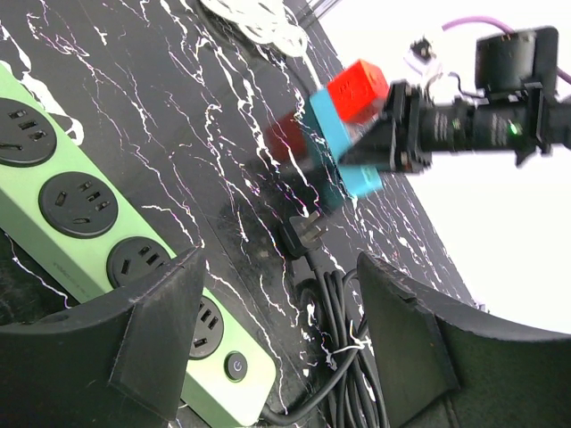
### For a time-of-flight sensor at the lens, would the light green power strip or the black plug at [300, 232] return its echo later? Answer the black plug or the light green power strip.
the black plug

### If the light green power strip and the black plug were slid sideways until both sat on one line of sight from the camera, which would block the view of the other, the black plug or the light green power strip?
the light green power strip

